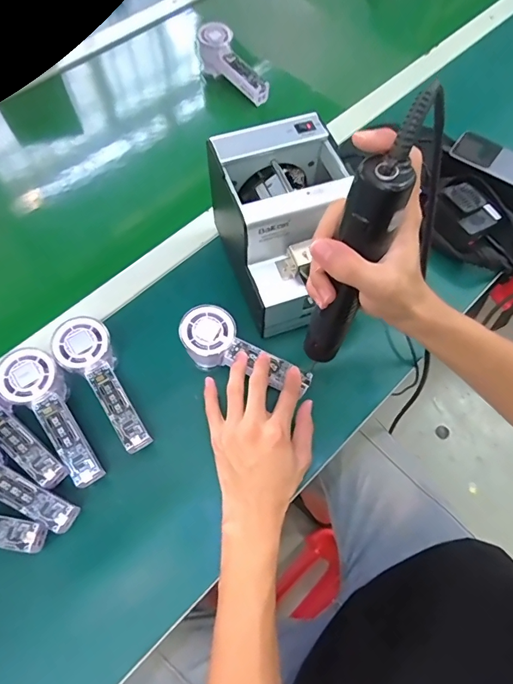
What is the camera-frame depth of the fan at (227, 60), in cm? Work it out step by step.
Opposite edges: (200, 26), (257, 107)
Physical size across the view ≈ 16.1 cm
Apparent size = sqrt((257 - 200)^2 + (107 - 26)^2) = 99 px
Focal length ≈ 430 px
Distance = focal length * physical size / apparent size = 430 * 16.1 / 99 = 69.9 cm
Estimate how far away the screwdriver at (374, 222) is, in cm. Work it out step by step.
Opposite edges: (438, 82), (314, 361)
Physical size across the view ≈ 23.1 cm
Apparent size = sqrt((438 - 314)^2 + (361 - 82)^2) = 305 px
Distance = focal length * physical size / apparent size = 430 * 23.1 / 305 = 32.6 cm
